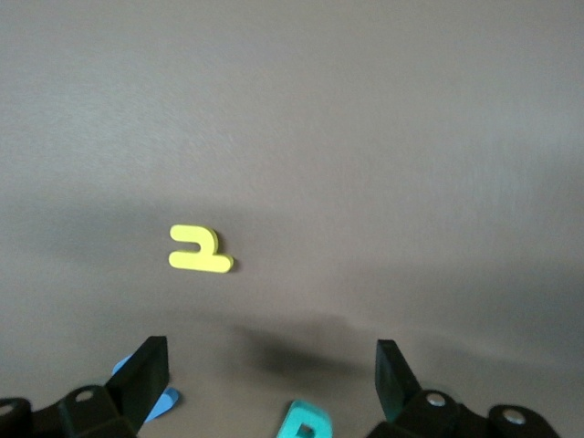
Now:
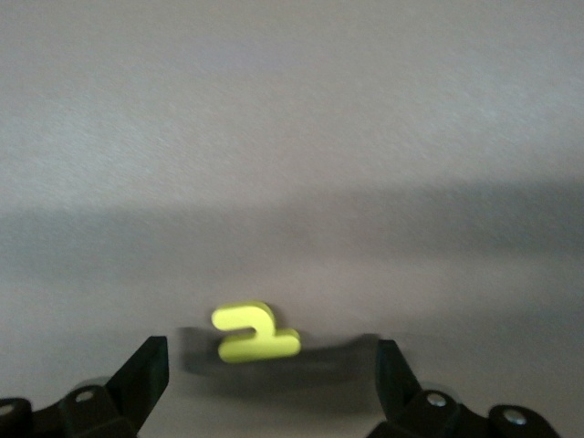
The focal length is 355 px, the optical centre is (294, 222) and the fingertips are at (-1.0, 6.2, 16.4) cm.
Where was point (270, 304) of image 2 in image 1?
[218, 232]
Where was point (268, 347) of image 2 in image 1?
[206, 262]
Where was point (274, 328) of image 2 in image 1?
[215, 249]
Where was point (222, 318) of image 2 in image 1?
[177, 231]
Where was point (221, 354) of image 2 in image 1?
[170, 259]
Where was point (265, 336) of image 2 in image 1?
[206, 253]
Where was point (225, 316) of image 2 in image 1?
[180, 230]
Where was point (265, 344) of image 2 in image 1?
[204, 259]
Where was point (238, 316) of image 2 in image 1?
[190, 232]
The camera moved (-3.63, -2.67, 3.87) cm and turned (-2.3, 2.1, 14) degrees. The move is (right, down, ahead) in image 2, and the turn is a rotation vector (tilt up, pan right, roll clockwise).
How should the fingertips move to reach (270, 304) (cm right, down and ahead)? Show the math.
Match in image 1: (218, 232)
Lens distortion: small
Without the rotation = (218, 232) rotated by (2.3, -2.1, -14) degrees = (208, 238)
Parallax in y = 238 − 304 = -66 px
Pixels from centre = 238 − 222 = 16 px
Depth = (focal length × move down − pixels from centre × move ahead) ÷ parallax = (355 × (-2.67) − 16 × 3.87) ÷ (-66) = (-947.85 − 61.92) ÷ (-66) = -1009.77 ÷ (-66) = 15.3 cm
Right of the camera = (x − centre x) × depth ÷ focal length = (270 − 294) × 15.3 ÷ 355 = -1.0 cm
Down from the camera = (y − centre y) × depth ÷ focal length = (304 − 222) × 15.3 ÷ 355 = 3.5 cm
Offset = (right, down, depth) − fingertips = (-1.0, 3.5, 15.3) − (-1.0, 6.2, 16.4) = (0.0, -2.7, -1.1) cm
Between the fingers? no
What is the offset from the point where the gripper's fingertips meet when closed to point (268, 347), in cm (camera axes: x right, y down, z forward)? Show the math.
Match in image 1: (206, 262)
Lens distortion: small
Without the rotation = (206, 262) rotated by (2.3, -2.1, -14) degrees = (203, 270)
Parallax in y = 270 − 347 = -77 px
Pixels from centre = 270 − 222 = 48 px
Depth = (focal length × move down − pixels from centre × move ahead) ÷ parallax = (355 × (-2.67) − 48 × 3.87) ÷ (-77) = (-947.85 − 185.76) ÷ (-77) = -1133.61 ÷ (-77) = 14.7 cm
Right of the camera = (x − centre x) × depth ÷ focal length = (268 − 294) × 14.7 ÷ 355 = -1.1 cm
Down from the camera = (y − centre y) × depth ÷ focal length = (347 − 222) × 14.7 ÷ 355 = 5.2 cm
Offset = (right, down, depth) − fingertips = (-1.1, 5.2, 14.7) − (-1.0, 6.2, 16.4) = (-0.1, -1.0, -1.7) cm
Between the fingers? maybe
